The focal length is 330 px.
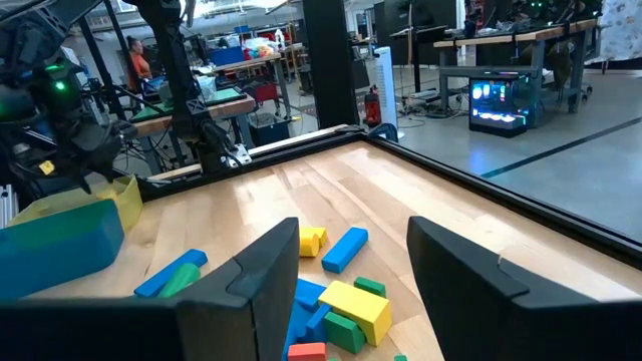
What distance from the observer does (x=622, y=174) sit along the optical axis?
2.15 metres

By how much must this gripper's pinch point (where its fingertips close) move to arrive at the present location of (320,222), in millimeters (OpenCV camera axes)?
(-10, 43, 383)

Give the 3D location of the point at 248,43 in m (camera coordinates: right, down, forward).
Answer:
(-0.768, -1.475, 3.487)

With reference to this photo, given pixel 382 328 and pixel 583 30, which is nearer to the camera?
pixel 382 328

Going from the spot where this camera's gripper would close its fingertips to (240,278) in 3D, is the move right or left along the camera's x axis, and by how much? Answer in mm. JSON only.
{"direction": "left", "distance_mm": 27}

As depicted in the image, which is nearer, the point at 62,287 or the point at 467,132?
the point at 62,287

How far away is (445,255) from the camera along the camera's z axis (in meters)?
0.08

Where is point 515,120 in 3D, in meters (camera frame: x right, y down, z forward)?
(1.863, -0.576, 3.093)

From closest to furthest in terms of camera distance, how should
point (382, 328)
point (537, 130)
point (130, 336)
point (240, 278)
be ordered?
point (130, 336) → point (240, 278) → point (382, 328) → point (537, 130)

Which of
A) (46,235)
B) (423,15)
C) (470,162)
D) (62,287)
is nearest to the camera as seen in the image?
(62,287)

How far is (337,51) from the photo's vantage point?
166.1 cm

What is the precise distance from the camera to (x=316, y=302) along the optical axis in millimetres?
322

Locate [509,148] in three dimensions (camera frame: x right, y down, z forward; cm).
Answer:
(166.4, -28.4, 285.3)

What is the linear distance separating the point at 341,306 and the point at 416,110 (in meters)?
4.35

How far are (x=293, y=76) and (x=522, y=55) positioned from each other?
105.18 inches

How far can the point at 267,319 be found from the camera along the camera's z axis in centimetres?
6.9

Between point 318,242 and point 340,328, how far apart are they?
15.2cm

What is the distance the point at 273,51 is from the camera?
140.16 inches

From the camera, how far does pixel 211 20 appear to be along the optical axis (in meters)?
3.63

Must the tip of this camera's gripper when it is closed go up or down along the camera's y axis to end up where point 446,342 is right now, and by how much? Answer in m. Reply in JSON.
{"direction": "down", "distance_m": 0.022}

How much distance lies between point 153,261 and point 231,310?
1.599ft

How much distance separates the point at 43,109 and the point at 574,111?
435.1 cm

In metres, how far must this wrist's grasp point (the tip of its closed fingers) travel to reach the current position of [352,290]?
0.21

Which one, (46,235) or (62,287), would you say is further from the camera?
(46,235)

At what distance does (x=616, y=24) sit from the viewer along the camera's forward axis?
3602mm

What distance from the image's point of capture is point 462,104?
13.829 ft

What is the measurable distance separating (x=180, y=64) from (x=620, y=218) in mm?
2240
